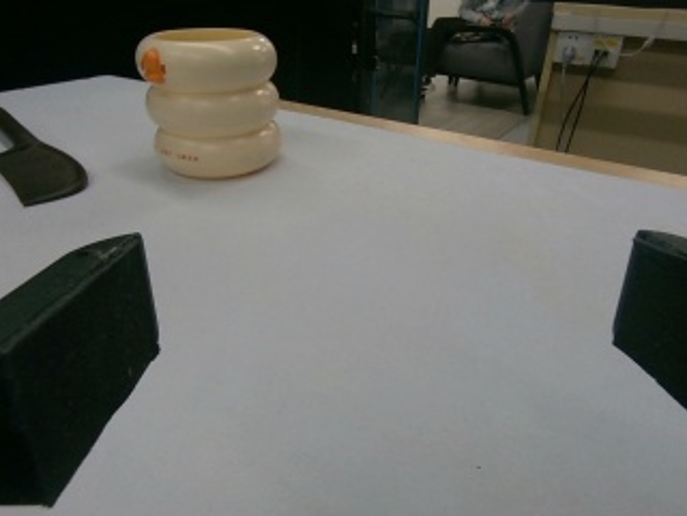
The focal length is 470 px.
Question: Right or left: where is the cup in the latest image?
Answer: Left.

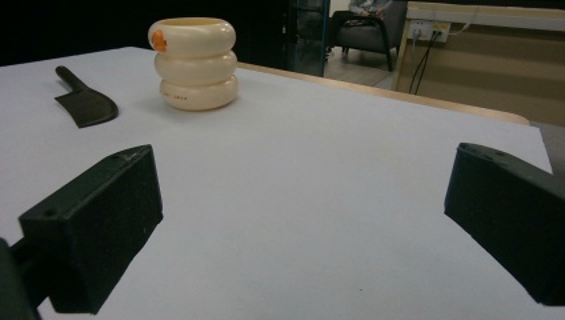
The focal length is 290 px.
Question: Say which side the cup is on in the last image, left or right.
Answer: Left.

